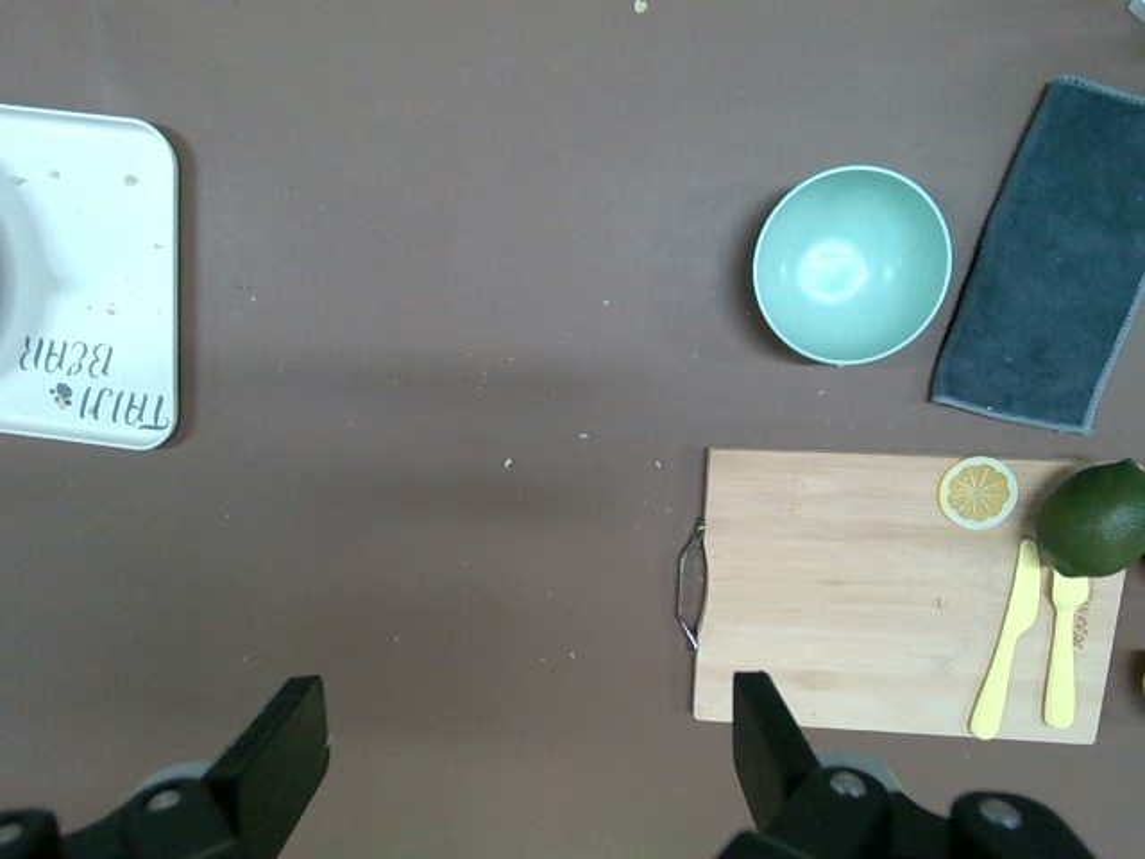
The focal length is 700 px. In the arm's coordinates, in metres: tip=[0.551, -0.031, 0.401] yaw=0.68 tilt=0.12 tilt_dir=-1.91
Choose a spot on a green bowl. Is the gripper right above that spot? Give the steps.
Green bowl: pixel (852, 251)
Where the gripper would land: (607, 417)
Offset right in the image ≈ 0.182 m
Offset up in the image ≈ 0.126 m
Image right, in the arm's axes = (cos(yaw), sin(yaw)) = (cos(0.68), sin(0.68)) = (0.778, 0.629)
Image up, in the arm's axes = (-sin(yaw), cos(yaw)) = (-0.629, 0.778)
Move = offset right × image right + offset up × image up = 0.182 × (0.778, 0.629) + 0.126 × (-0.629, 0.778) = (0.062, 0.213) m
Target = tip + move = (0.551, -0.031) + (0.062, 0.213) = (0.613, 0.182) m
Distance to move = √(0.062² + 0.213²) = 0.222 m
Lined up (within 0.02 m)? 0.222 ≥ 0.02, so no
